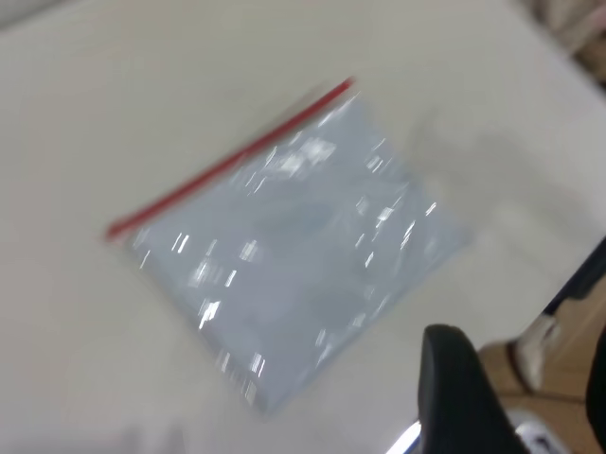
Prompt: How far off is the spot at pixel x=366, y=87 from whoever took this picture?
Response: Approximately 71.3 cm.

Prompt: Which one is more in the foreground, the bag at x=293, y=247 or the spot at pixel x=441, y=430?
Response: Closer: the spot at pixel x=441, y=430

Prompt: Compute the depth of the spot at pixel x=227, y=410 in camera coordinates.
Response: 53.7 cm.

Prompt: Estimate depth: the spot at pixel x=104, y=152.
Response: Roughly 57.8 cm.

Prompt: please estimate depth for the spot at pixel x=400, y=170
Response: It's about 68.7 cm away.

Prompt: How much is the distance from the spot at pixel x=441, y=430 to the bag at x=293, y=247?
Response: Just about 52.4 cm.

